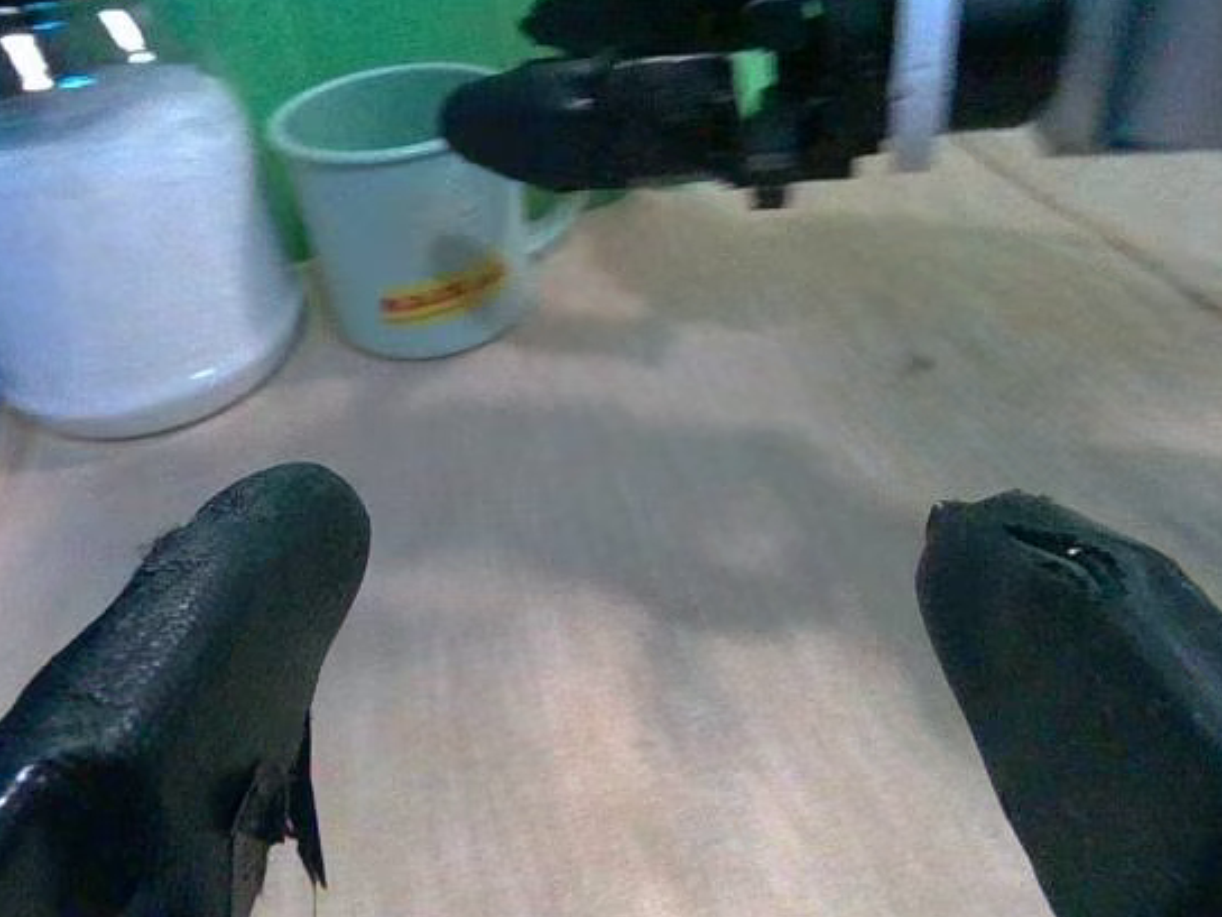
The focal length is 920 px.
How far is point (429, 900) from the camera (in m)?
0.187
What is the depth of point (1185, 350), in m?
0.301
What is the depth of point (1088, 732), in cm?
7.4
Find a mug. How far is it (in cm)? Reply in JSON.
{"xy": [427, 243], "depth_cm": 29.6}
